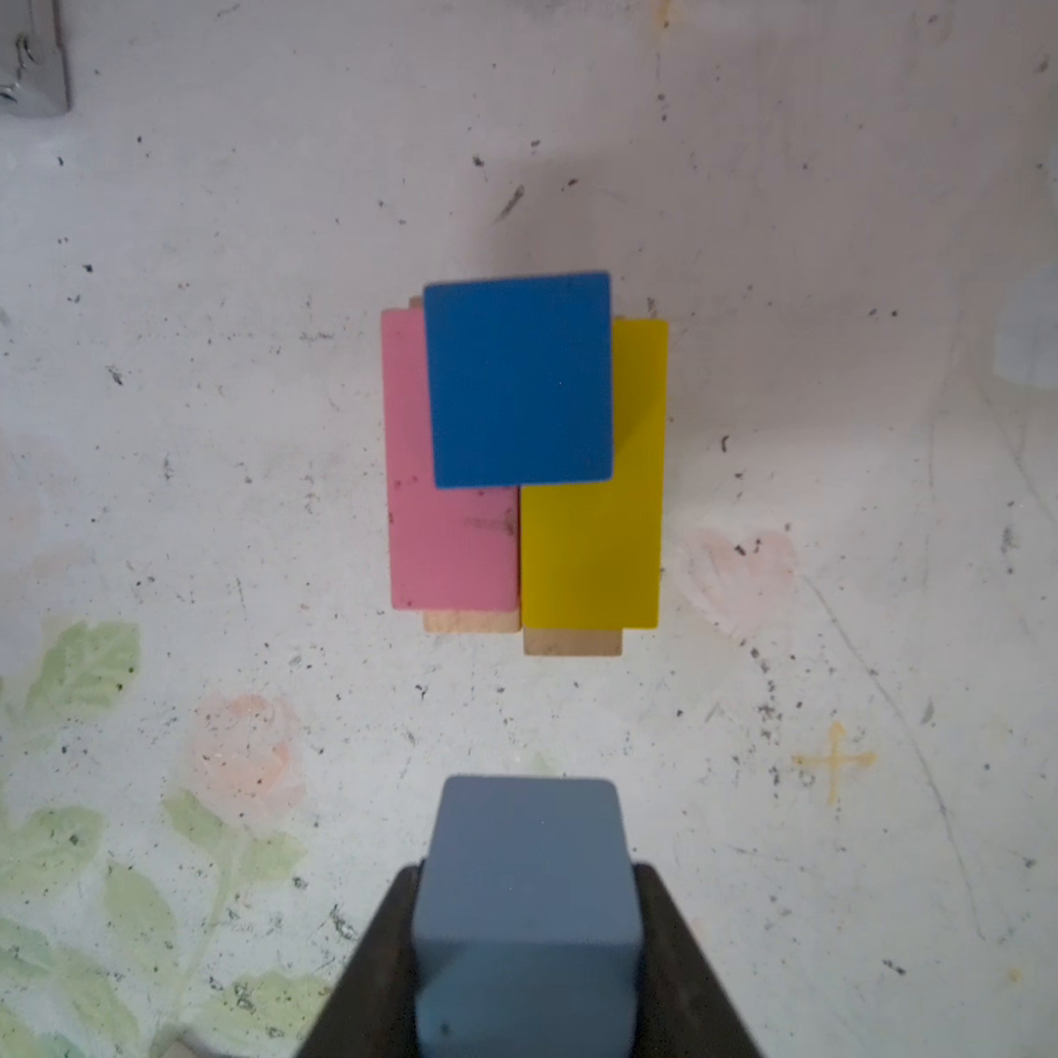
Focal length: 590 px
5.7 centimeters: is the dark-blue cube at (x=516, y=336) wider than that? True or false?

false

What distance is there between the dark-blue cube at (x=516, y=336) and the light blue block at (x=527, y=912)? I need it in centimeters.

about 7.7 centimeters

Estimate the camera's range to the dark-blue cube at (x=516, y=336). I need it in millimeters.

about 90 millimeters

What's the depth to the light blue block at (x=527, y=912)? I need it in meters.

about 0.079 meters

